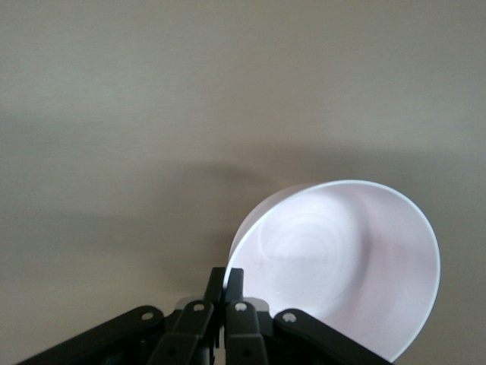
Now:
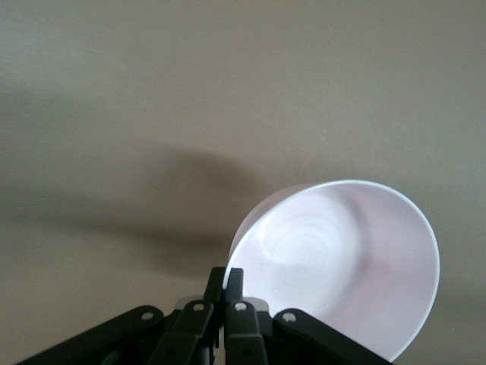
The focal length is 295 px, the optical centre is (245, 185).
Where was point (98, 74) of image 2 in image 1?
[443, 160]
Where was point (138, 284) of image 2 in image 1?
[464, 342]
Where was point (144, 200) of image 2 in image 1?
[474, 265]
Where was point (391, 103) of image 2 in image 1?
out of view
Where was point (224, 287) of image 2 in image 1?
on the gripper
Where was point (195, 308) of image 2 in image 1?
on the gripper
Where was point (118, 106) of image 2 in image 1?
[458, 184]
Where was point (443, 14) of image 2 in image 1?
out of view
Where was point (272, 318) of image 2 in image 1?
on the gripper
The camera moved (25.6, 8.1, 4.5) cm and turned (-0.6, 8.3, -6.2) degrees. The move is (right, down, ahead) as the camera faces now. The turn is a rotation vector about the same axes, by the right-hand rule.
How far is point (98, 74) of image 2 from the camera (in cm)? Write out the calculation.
In image 1: (443, 160)
Lens distortion: small
Without the rotation = (443, 160) rotated by (0.6, -8.3, 6.2) degrees = (388, 177)
Disparity in x = 388 - 98 = 290 px
Pixels from centre = 388 - 245 = 143 px
Depth = (focal length * move right - pixels from centre * move ahead) / disparity = (295 * 25.6 - 143 * 4.5) / 290 = (7552 - 643.5) / 290 = 6908.5 / 290 = 23.8 cm
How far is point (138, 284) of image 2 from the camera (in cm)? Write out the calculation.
In image 1: (464, 342)
Lens distortion: small
Without the rotation = (464, 342) rotated by (0.6, -8.3, 6.2) degrees = (387, 344)
Disparity in x = 387 - 138 = 249 px
Pixels from centre = 387 - 245 = 142 px
Depth = (focal length * move right - pixels from centre * move ahead) / disparity = (295 * 25.6 - 142 * 4.5) / 249 = (7552 - 639) / 249 = 6913 / 249 = 27.8 cm
